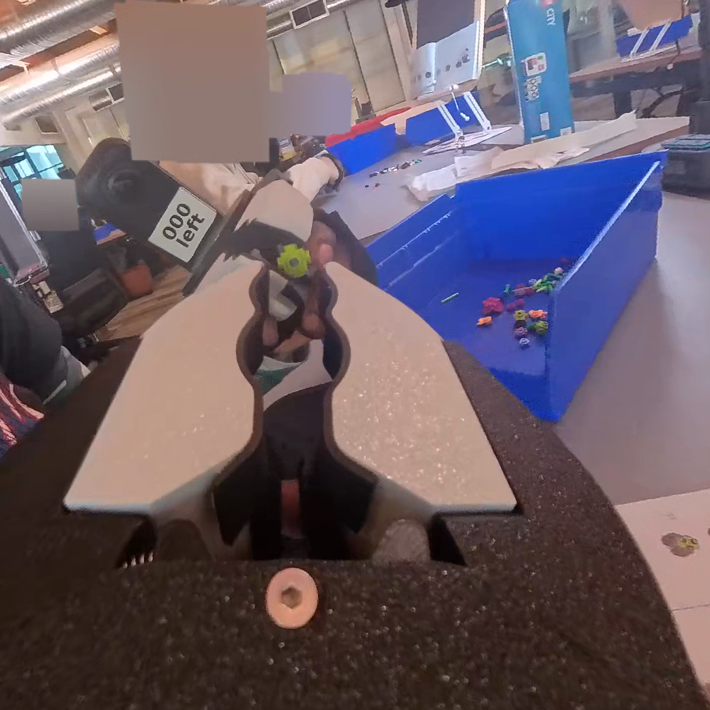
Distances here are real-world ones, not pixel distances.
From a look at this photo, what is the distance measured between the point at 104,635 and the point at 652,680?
5.9cm

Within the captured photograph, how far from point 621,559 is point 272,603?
0.152 feet

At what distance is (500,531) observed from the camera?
68 mm

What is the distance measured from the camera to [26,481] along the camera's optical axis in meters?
0.063

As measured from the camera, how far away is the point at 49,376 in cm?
37.2

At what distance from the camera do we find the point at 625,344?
37.4cm

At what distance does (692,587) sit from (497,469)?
0.683 feet

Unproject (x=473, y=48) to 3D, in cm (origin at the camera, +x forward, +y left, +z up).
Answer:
(102.6, -28.4, 75.7)

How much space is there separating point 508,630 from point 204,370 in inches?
2.40

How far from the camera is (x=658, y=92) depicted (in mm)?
2714

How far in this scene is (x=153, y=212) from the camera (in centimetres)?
24.0

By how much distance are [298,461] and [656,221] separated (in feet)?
1.305

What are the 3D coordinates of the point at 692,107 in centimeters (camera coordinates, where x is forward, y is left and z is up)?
(57.8, -42.2, 31.9)

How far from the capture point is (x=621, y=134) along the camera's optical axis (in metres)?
0.774

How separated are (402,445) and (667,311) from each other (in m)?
0.403

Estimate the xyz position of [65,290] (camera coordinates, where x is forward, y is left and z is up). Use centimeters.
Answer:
(239.3, 174.7, 38.8)

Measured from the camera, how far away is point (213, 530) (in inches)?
2.90

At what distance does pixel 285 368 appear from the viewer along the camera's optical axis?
328 millimetres
